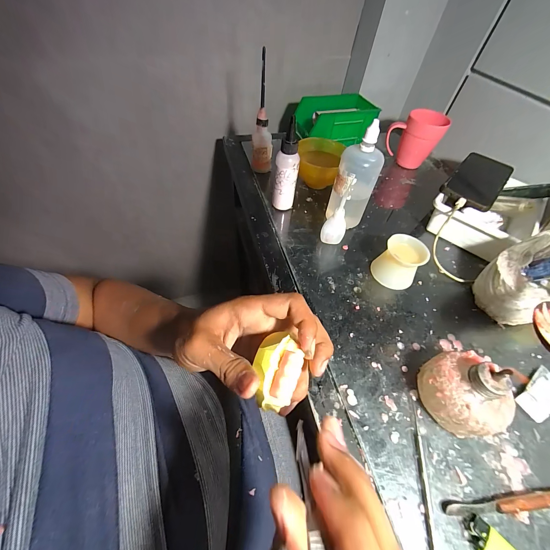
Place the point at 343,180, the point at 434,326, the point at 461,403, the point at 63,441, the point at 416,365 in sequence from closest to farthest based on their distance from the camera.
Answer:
the point at 63,441, the point at 461,403, the point at 416,365, the point at 434,326, the point at 343,180

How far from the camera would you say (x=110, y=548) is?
170 mm

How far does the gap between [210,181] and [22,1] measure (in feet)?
1.471

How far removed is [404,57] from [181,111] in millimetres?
525

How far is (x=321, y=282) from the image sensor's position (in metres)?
0.369

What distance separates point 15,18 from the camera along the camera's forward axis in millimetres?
388

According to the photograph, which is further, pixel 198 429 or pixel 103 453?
pixel 198 429

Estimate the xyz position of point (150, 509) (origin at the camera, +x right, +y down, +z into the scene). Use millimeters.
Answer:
(-97, 183, 206)

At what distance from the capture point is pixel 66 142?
596mm

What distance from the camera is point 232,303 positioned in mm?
217

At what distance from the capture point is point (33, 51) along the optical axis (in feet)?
1.399

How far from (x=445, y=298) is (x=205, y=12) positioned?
0.687m

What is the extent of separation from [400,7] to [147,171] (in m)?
0.677

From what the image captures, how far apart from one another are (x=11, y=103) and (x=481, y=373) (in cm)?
90.1

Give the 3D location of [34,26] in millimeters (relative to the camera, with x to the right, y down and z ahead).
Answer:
(-390, -404, 398)

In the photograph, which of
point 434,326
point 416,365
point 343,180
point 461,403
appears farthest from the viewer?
point 343,180

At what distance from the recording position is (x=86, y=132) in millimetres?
574

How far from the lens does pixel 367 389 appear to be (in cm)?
28.9

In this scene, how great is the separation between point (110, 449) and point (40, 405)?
61mm

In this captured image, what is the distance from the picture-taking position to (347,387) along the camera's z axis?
0.288m

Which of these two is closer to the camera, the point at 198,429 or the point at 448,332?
the point at 198,429

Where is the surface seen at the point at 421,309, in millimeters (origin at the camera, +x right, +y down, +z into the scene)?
(201, 46, 353)
